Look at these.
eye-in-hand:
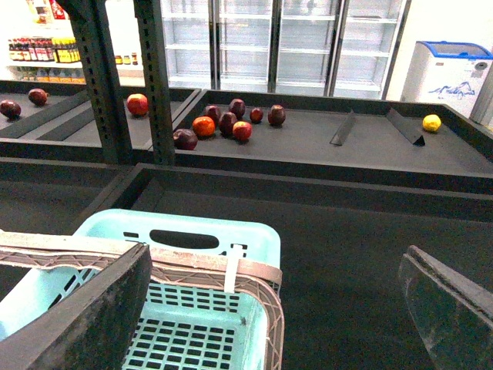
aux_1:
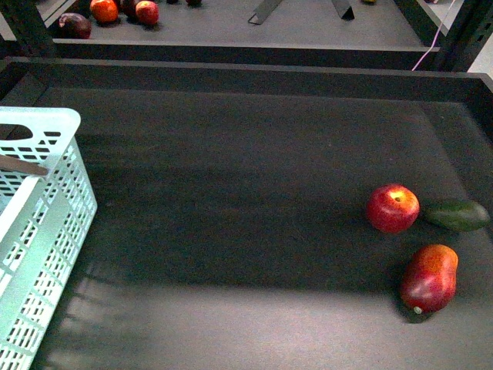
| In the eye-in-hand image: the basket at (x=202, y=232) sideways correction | 2.9 inches left |
